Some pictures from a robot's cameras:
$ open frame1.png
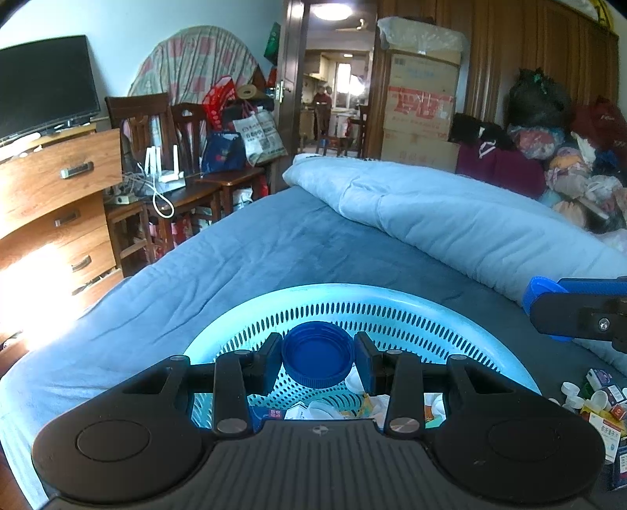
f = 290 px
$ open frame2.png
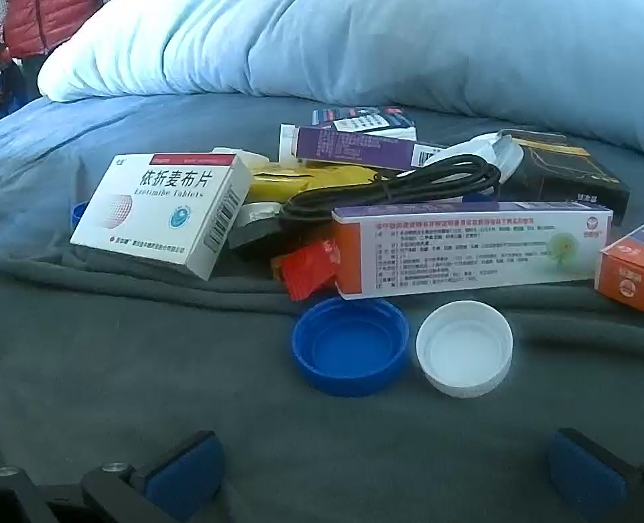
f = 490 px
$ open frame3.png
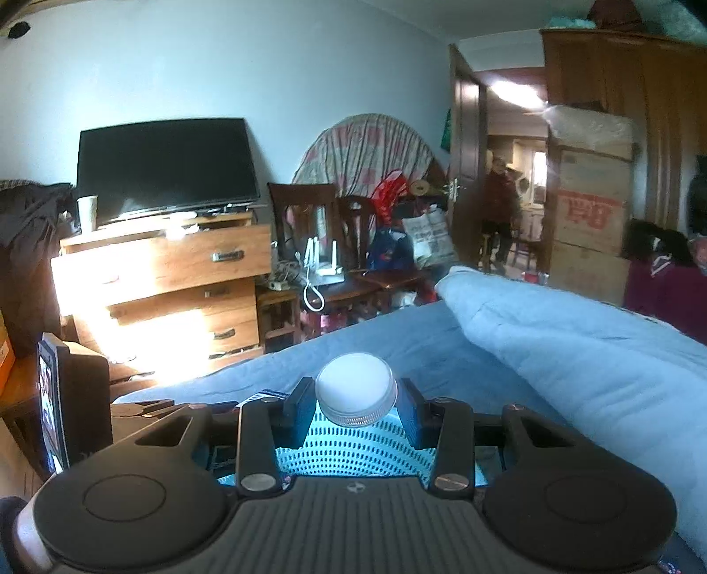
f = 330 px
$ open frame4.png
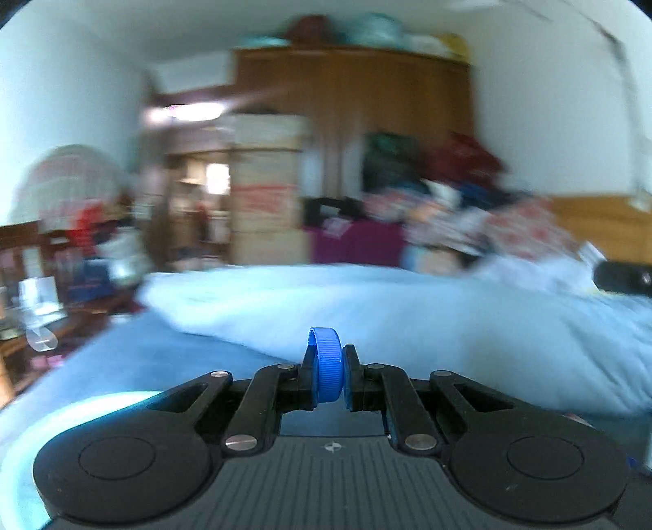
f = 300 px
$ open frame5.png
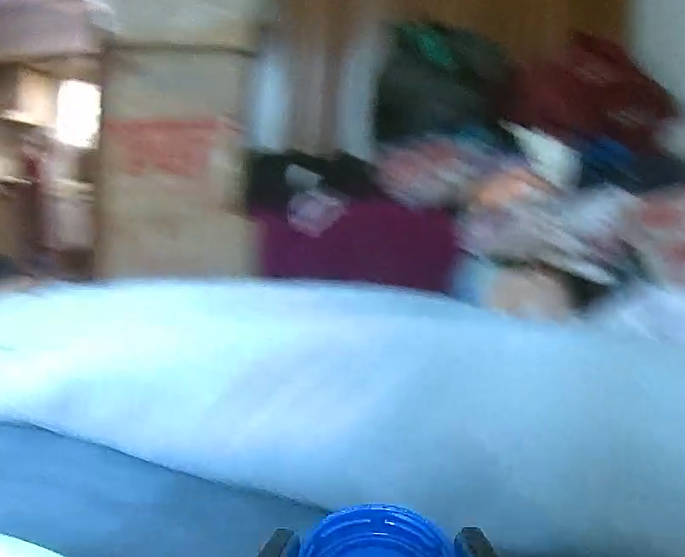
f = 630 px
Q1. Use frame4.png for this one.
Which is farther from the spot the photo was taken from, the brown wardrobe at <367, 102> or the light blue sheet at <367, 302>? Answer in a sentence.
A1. I'd go with the brown wardrobe.

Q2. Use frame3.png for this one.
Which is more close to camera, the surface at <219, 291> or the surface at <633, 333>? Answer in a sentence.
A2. The surface at <633, 333> is closer.

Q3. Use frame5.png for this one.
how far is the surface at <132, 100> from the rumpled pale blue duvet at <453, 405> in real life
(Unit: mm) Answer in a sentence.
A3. It comes to 1476 millimetres.

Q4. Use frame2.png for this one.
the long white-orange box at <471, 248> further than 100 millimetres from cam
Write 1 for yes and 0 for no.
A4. 1

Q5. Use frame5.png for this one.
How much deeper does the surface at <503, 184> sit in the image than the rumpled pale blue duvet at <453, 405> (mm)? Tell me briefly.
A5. by 1112 millimetres

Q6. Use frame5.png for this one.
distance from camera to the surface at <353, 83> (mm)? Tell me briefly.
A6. 2105 millimetres from the camera.

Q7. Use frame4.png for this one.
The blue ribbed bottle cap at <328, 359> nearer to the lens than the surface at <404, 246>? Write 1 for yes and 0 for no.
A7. 1

